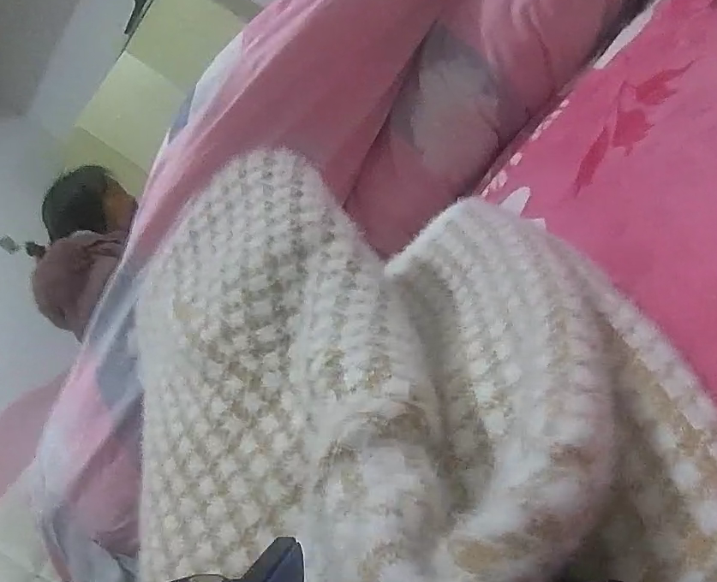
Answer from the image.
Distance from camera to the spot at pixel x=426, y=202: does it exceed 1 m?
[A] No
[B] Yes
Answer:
A
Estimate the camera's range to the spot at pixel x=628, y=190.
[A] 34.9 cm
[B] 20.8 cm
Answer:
A
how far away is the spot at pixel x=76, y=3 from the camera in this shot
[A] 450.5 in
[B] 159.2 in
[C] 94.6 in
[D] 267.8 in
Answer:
C
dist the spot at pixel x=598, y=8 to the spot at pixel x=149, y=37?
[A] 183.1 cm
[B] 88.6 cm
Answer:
A
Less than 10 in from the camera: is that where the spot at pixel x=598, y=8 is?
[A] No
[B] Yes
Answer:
A
